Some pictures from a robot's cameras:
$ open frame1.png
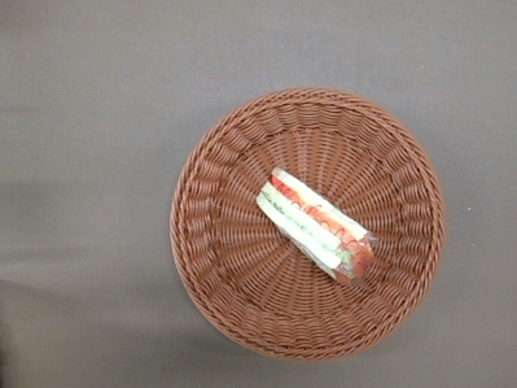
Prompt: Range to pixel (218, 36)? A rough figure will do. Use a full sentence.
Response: Measured from the camera, pixel (218, 36) is 585 mm away.

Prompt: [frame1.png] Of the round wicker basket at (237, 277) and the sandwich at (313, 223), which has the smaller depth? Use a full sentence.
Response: Out of the round wicker basket at (237, 277) and the sandwich at (313, 223), closest to the camera is the sandwich.

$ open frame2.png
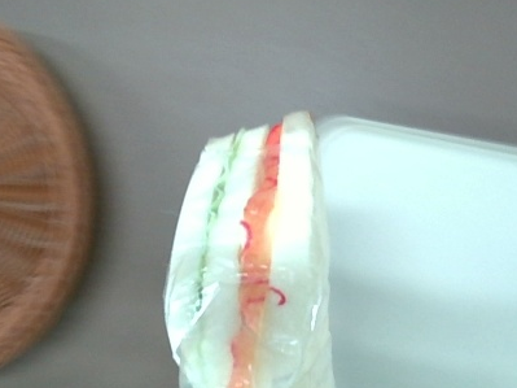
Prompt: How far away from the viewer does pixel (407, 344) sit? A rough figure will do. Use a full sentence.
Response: Pixel (407, 344) appears at a camera distance of 386 mm.

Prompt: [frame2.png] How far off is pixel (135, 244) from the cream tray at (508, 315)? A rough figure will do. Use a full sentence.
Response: Between the cream tray at (508, 315) and pixel (135, 244), the distance is 302 mm.

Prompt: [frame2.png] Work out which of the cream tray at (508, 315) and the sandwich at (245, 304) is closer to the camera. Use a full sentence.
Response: In the depth comparison of the cream tray at (508, 315) and the sandwich at (245, 304), the closer one is the sandwich.

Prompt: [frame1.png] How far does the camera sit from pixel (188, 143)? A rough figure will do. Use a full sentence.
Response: In camera coordinates, pixel (188, 143) has a depth of 590 mm.

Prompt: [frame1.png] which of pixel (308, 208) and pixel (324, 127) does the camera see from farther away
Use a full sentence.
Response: Measured from the camera, the farther of pixel (308, 208) and pixel (324, 127) is pixel (324, 127).

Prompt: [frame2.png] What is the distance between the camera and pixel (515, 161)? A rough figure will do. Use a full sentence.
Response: Pixel (515, 161) lies at roughly 377 mm from the camera.

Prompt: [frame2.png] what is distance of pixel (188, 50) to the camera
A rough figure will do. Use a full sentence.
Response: The camera sees pixel (188, 50) at a depth of 403 mm.

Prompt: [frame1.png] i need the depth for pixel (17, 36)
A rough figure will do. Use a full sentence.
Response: Along the camera's viewing axis, pixel (17, 36) is 590 mm out.

